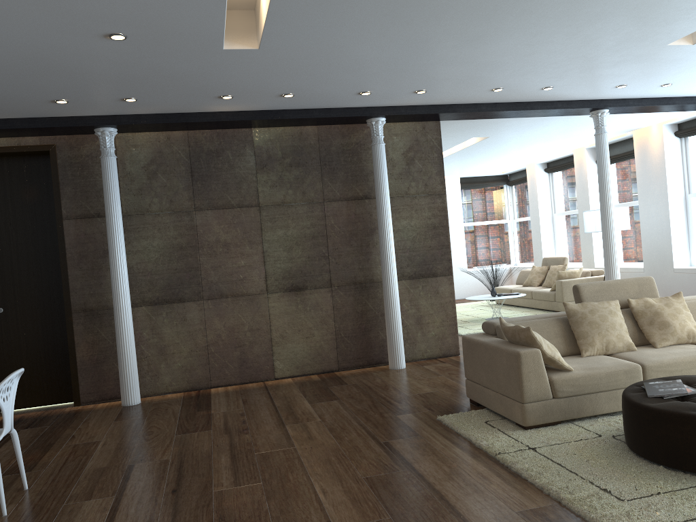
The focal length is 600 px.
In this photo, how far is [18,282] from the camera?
654cm

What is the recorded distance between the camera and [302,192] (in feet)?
23.0

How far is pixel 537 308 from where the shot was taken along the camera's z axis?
37.1ft

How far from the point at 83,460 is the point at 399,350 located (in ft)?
11.7

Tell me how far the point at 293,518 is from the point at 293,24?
316cm

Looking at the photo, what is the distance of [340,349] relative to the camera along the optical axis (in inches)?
280

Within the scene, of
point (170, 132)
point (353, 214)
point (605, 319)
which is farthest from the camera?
point (353, 214)

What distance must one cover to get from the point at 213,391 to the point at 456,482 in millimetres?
3771

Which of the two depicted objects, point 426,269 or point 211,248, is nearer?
point 211,248

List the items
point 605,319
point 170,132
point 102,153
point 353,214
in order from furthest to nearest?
point 353,214, point 170,132, point 102,153, point 605,319

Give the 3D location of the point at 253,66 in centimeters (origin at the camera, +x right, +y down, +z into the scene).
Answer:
(-78, -161, 499)

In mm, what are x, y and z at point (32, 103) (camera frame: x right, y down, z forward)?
(-2882, -1436, 5502)

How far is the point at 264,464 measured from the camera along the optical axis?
411cm

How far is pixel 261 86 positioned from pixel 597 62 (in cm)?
320

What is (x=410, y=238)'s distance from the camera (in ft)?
24.0

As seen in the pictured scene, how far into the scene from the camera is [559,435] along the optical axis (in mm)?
4128

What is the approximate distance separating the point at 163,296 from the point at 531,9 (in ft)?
15.2

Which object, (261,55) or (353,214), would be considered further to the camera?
(353,214)

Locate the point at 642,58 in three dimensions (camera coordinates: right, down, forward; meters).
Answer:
(2.82, -1.94, 5.76)

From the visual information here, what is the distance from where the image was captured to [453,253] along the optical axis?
14689 millimetres

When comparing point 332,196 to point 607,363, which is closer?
point 607,363

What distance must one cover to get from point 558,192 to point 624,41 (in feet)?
27.8

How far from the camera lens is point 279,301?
274 inches
